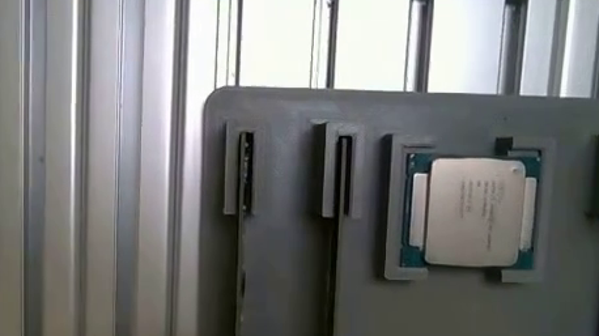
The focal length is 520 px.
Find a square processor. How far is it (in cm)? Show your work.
Pixel: (476, 194)
Edges: (470, 158), (470, 266)
Span in pixels = 266 - 158 = 108 px
True span ~ 4.2 cm
Depth = focal length * true span / span in pixels = 520 * 4.2 / 108 = 20.2 cm
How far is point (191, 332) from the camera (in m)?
0.22
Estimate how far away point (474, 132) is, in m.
0.21
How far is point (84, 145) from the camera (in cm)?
21.7
